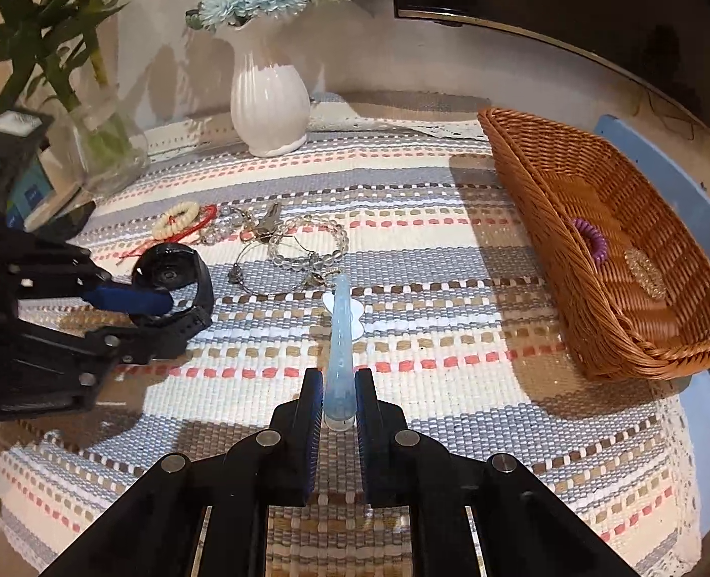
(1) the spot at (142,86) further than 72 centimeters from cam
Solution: no
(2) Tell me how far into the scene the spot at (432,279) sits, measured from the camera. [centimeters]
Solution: 20.7 centimeters
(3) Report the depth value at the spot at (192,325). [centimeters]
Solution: 17.4 centimeters
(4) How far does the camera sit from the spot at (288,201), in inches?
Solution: 10.9 inches
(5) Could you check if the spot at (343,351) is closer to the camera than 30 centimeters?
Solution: yes
